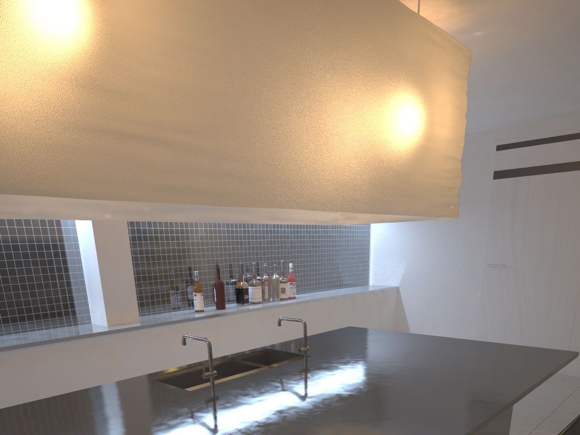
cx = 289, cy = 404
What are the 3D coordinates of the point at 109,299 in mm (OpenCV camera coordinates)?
(-657, -382, 1697)

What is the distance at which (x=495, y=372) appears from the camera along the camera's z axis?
1.17 m

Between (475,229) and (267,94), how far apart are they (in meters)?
2.15

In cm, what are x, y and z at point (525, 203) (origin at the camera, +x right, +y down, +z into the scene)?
(121, -103, 239)

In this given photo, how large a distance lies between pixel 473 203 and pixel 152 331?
6.28 ft

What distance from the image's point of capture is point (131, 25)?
60 cm

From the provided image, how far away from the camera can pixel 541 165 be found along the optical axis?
230cm

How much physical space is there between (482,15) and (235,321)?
129 centimetres

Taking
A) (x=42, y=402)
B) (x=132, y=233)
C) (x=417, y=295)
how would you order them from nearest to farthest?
1. (x=42, y=402)
2. (x=132, y=233)
3. (x=417, y=295)

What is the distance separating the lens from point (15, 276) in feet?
5.15

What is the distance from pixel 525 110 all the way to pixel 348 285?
1.24 metres

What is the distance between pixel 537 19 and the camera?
1213mm

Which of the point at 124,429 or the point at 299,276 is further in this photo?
the point at 299,276

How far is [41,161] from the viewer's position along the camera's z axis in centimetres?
55

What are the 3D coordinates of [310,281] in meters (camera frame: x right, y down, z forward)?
(0.12, -0.71, 2.68)

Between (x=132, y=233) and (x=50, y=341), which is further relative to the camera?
(x=132, y=233)

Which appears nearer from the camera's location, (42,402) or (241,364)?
(42,402)

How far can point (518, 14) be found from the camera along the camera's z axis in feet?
3.88

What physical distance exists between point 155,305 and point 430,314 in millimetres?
1714

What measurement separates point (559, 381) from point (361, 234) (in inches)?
57.0

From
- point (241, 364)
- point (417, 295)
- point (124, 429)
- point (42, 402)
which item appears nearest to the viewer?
point (124, 429)

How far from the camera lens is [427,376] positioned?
115cm

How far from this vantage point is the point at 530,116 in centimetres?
218
